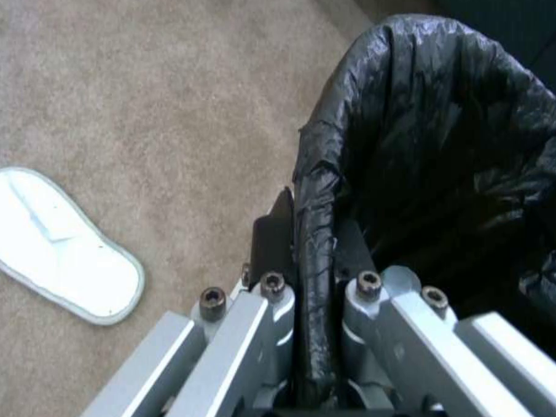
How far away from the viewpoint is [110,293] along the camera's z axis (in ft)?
1.338

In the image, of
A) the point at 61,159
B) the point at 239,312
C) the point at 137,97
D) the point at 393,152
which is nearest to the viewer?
the point at 239,312

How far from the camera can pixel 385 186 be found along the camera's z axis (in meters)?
0.163

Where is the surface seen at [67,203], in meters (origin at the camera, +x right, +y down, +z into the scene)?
(-0.320, -0.006, 0.451)

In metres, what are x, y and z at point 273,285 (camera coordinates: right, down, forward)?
(-0.001, 0.018, 0.092)

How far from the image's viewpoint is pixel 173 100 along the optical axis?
1.954 ft

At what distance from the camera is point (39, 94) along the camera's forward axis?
0.538m

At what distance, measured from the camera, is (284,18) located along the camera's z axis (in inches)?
30.81

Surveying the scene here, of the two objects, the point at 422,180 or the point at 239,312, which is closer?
the point at 239,312

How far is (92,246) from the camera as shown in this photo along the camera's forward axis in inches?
16.93

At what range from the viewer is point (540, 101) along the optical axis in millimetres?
148

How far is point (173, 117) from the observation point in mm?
578

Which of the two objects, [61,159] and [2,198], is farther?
[61,159]

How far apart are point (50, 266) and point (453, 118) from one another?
48.1 cm

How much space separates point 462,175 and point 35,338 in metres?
0.490

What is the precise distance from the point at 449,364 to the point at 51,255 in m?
0.493

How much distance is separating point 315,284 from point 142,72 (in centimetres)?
63.1

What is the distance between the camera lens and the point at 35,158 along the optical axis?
0.486 meters

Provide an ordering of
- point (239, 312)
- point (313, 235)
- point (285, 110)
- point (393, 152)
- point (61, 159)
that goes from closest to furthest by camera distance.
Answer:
point (239, 312) < point (313, 235) < point (393, 152) < point (61, 159) < point (285, 110)

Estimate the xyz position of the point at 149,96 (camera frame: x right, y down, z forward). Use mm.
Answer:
(-251, -164, 587)

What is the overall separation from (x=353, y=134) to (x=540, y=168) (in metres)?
0.100

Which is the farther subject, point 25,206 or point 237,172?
point 237,172

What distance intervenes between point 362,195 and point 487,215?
0.227ft
